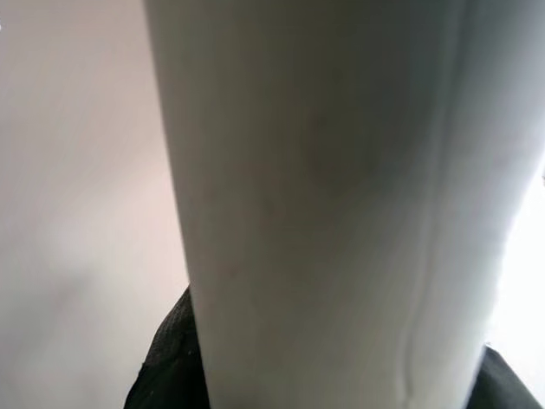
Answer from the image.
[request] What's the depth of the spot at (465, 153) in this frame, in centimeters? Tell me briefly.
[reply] 7.6cm, roughly.
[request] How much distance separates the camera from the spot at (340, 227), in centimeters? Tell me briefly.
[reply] 6.7cm.
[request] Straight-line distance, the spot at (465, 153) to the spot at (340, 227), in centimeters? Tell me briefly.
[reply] The distance is about 3.4cm.
